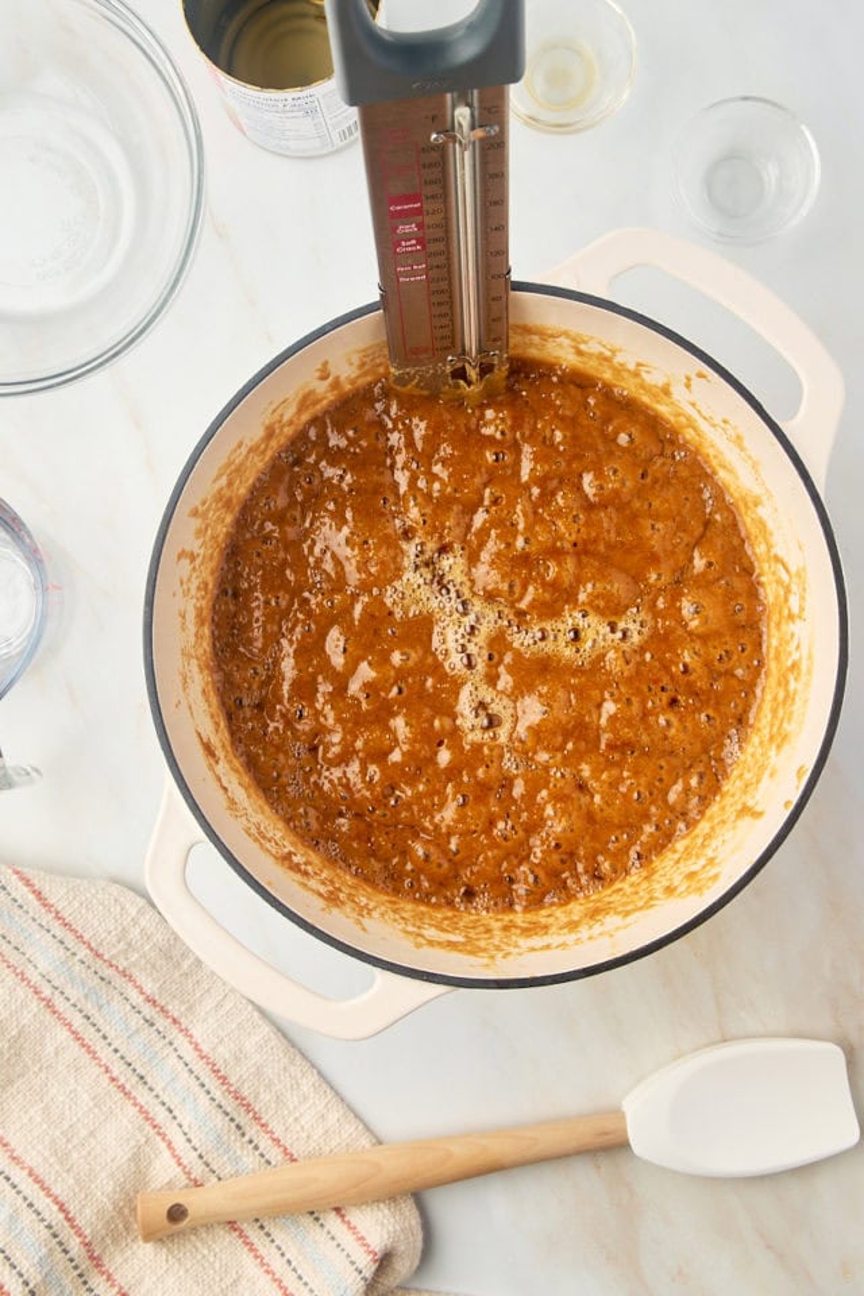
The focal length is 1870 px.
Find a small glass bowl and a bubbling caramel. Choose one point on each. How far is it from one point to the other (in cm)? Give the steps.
Small glass bowl: at (745, 169), depth ~ 81.6 cm
Bubbling caramel: at (488, 637), depth ~ 76.0 cm
Gap in the image plane ~ 23.4 cm
Depth gap = 81.6 - 76.0 = 5.6 cm
Straight-line distance = sqrt(gap in the image plane**2 + depth gap**2) = sqrt(23.4**2 + 5.6**2) = 24.1 cm
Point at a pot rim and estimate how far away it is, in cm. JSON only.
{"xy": [608, 961], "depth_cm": 70.0}
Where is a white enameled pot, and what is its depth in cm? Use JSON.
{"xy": [755, 775], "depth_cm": 75.7}
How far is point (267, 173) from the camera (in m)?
0.80
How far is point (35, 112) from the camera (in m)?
0.82
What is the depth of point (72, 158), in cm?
82.6
